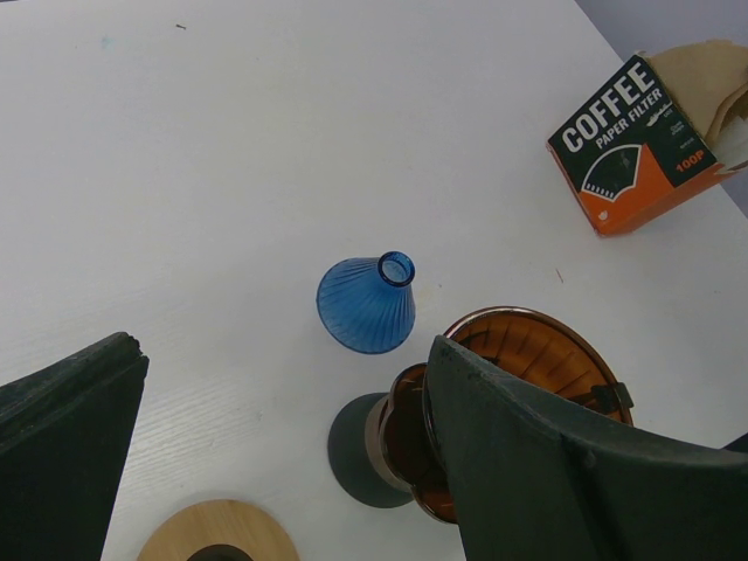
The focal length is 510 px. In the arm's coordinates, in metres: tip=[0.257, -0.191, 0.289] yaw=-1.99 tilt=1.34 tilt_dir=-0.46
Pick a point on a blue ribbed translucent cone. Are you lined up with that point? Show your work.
Blue ribbed translucent cone: pixel (366, 304)
Going straight down, the gripper lands at: (228, 456)
Error right in the image ≈ 0.105 m
Error up in the image ≈ 0.121 m
Image right, in the arm's axes = (cos(yaw), sin(yaw)) = (cos(-1.99), sin(-1.99)) = (-0.407, -0.913)
Image up, in the arm's axes = (-sin(yaw), cos(yaw)) = (0.913, -0.407)
Move = error right * image right + error up * image up = 0.105 * (-0.407, -0.913) + 0.121 * (0.913, -0.407) = (0.068, -0.145) m
New position = tip + move = (0.257, -0.191) + (0.068, -0.145) = (0.325, -0.336) m
Length of the move = sqrt(0.068^2 + (-0.145)^2) = 0.160 m
Lined up (within 0.02 m)? 0.160 >= 0.02, so no
